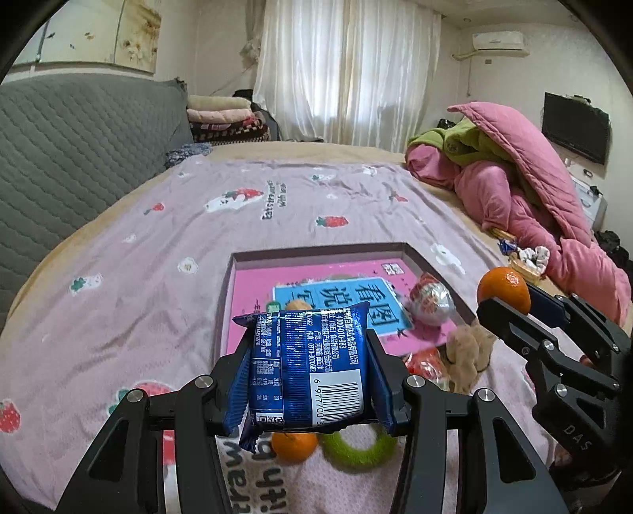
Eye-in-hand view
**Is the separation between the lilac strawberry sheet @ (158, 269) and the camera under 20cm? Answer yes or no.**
no

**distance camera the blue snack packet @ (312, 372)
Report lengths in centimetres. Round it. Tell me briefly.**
I'd estimate 9cm.

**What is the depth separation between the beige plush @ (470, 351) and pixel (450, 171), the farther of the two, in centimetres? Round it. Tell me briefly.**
My estimate is 66cm.

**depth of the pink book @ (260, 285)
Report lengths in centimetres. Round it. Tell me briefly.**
Estimated at 35cm.

